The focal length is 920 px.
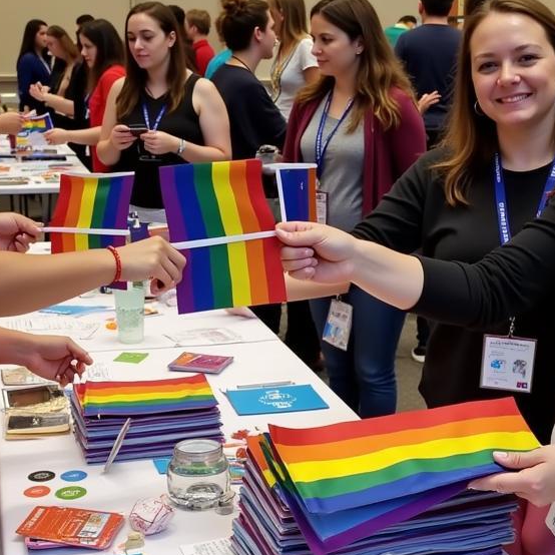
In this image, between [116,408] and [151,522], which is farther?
[116,408]

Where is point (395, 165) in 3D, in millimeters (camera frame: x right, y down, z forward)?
(425, -403, 3318)

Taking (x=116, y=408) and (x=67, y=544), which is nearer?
(x=67, y=544)

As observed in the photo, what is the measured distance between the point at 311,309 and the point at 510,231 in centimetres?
174

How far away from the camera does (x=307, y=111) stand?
3507 millimetres

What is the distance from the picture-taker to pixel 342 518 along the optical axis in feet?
3.94

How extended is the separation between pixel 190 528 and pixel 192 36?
5642 millimetres

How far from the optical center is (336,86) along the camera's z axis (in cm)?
345

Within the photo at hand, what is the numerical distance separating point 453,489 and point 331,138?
90.4 inches

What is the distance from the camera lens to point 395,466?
125cm

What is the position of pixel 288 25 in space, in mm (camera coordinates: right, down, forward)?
(62, -1406, 5192)

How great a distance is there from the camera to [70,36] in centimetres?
951

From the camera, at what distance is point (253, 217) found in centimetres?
156

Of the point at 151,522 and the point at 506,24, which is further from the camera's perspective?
the point at 506,24

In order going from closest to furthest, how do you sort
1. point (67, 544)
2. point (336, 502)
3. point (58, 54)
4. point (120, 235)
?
point (336, 502)
point (67, 544)
point (120, 235)
point (58, 54)

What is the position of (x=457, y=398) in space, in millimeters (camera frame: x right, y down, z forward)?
(380, 255, 1925)

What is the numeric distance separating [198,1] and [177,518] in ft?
29.2

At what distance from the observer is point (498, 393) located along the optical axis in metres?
1.86

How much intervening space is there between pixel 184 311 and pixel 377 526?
0.55m

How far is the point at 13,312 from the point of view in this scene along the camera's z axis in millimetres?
1395

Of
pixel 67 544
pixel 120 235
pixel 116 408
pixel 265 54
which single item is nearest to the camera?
pixel 67 544

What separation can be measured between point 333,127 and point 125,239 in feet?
4.91

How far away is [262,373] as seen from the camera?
2.24m
